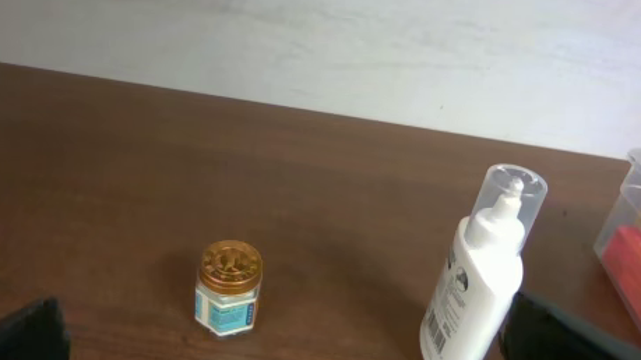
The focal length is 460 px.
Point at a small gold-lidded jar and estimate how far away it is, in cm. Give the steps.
Location: (231, 268)
Endpoints: (220, 335), (235, 240)
Size in the image = sqrt((235 - 220)^2 + (335 - 240)^2) = 96 px
Actual size ≈ 6.0 cm
Distance from the camera = focal length * actual size / size in the image = 460 * 6.0 / 96 = 28.8 cm
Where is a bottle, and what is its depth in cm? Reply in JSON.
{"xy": [479, 282], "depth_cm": 23.1}
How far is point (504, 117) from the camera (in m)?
0.612
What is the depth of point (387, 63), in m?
0.599
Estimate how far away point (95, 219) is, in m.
0.381
